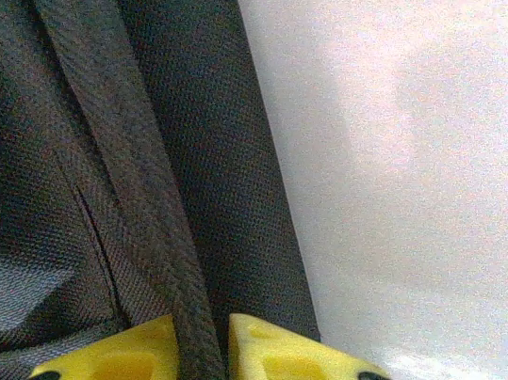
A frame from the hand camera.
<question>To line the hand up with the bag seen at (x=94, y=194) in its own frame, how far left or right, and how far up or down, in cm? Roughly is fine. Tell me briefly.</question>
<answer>Go 3 centimetres to the left and 3 centimetres up.</answer>
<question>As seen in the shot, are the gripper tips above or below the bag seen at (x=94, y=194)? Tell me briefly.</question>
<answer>The gripper tips appear below the bag seen at (x=94, y=194) in the shot.</answer>
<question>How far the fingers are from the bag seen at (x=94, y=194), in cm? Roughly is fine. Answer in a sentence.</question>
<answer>The distance separating the bag seen at (x=94, y=194) from the fingertips is 5 centimetres.</answer>
